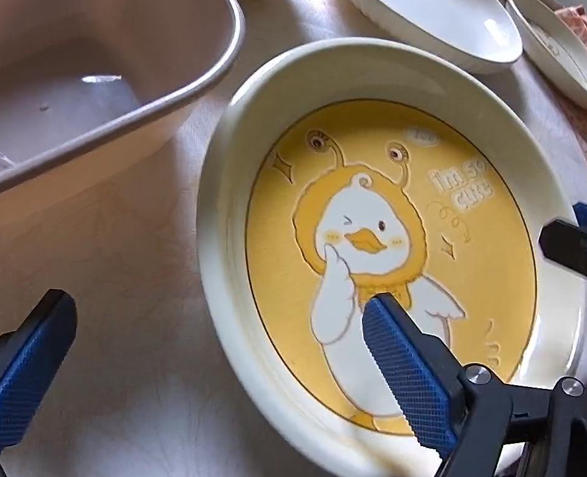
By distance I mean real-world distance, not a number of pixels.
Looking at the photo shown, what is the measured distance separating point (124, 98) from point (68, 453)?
6.08 inches

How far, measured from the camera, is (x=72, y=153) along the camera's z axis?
0.253ft

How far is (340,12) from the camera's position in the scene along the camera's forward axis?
233 mm

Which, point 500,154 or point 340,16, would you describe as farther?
point 340,16

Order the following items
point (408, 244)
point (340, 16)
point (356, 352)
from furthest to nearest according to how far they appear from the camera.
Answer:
point (340, 16) > point (408, 244) > point (356, 352)

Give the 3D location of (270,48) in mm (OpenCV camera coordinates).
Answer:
(-10, -107, 196)

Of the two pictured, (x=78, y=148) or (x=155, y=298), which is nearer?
(x=78, y=148)

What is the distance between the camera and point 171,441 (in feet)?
0.376

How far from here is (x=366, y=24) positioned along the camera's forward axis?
234 millimetres

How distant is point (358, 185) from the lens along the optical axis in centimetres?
16.6

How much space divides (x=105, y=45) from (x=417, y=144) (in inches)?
6.75

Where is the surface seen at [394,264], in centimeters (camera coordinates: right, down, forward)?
(4.3, 1.2, 15.8)

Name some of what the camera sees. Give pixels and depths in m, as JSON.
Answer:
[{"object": "duck plate", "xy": [394, 258], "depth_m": 0.159}, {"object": "table", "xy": [123, 431], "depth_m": 0.110}, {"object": "pink basin", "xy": [36, 73], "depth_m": 0.144}]

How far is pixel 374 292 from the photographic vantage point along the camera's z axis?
0.151m

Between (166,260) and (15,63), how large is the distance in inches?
5.39

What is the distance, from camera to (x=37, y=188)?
0.084 metres

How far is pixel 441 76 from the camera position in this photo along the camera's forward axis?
0.586ft

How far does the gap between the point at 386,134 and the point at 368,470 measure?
5.88 inches
